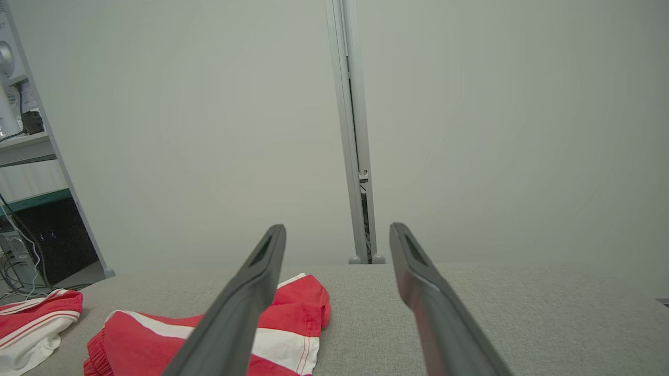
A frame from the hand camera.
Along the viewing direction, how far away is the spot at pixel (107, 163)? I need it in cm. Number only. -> 81.6
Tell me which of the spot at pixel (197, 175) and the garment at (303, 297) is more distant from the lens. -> spot at pixel (197, 175)
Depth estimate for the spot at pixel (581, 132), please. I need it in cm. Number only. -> 59.1
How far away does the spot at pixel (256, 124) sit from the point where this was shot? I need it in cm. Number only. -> 70.6
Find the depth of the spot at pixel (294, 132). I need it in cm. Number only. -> 69.9
